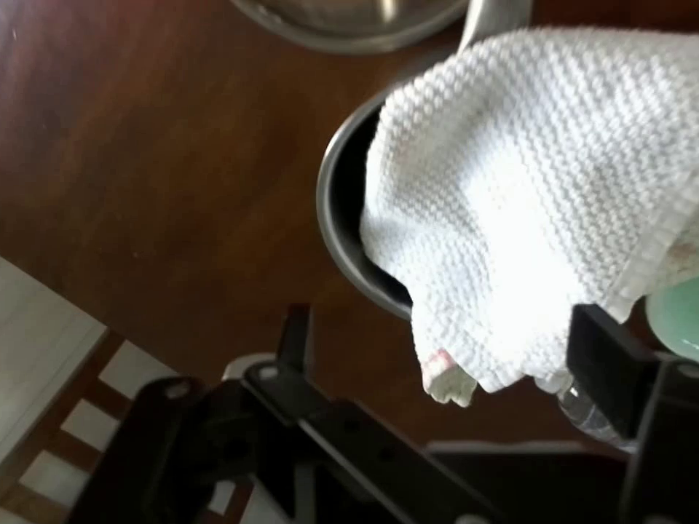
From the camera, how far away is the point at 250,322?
1.608 feet

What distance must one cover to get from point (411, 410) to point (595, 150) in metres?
0.37

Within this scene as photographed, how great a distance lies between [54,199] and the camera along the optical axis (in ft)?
1.47

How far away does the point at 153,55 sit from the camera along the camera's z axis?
13.52 inches

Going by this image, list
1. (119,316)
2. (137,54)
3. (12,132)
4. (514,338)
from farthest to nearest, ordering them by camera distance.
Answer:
(119,316) → (12,132) → (137,54) → (514,338)

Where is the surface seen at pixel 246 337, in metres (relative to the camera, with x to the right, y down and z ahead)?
(-0.098, 0.072, 0.506)

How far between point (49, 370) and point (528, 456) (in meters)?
1.00

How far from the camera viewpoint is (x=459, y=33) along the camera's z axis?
0.962 ft

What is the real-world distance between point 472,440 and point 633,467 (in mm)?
470

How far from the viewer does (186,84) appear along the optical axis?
0.35m

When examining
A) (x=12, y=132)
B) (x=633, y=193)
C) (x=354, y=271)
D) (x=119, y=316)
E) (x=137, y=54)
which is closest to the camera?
(x=633, y=193)

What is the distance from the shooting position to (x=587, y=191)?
0.20 m

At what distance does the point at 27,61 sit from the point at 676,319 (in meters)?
0.45

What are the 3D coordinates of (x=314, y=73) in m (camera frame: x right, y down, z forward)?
(-0.021, -0.115, 0.326)

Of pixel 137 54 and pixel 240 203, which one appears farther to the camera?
pixel 240 203

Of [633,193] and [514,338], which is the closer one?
[633,193]

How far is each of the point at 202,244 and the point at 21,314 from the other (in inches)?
25.91

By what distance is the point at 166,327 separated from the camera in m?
0.53

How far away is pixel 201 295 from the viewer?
1.580ft

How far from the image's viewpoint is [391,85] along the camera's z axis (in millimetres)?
319

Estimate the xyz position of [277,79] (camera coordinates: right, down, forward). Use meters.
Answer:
(-0.045, -0.114, 0.333)

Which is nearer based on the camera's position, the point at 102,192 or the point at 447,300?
the point at 447,300

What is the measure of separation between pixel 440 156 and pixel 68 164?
331 millimetres
